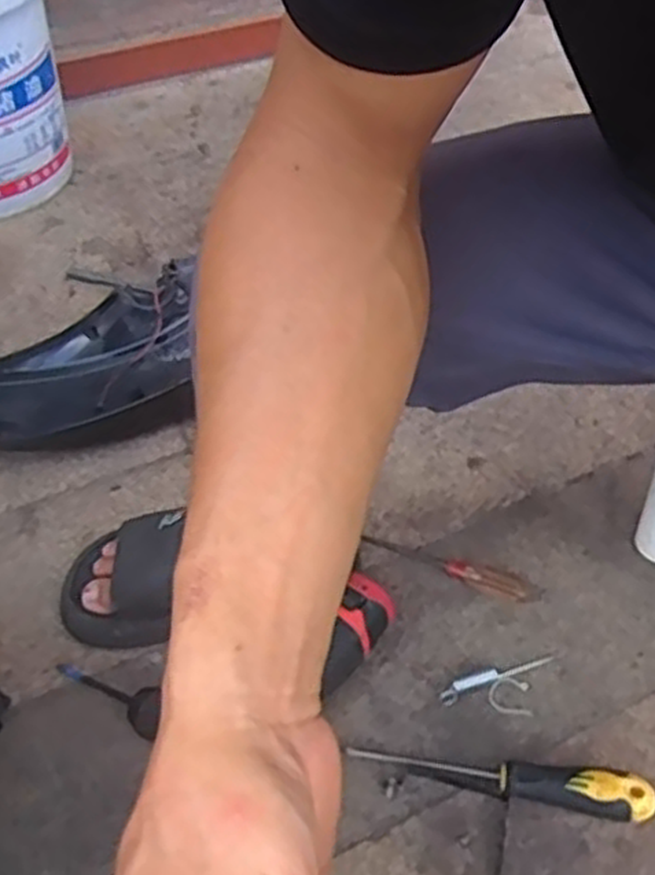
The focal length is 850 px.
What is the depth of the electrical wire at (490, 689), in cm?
70.2
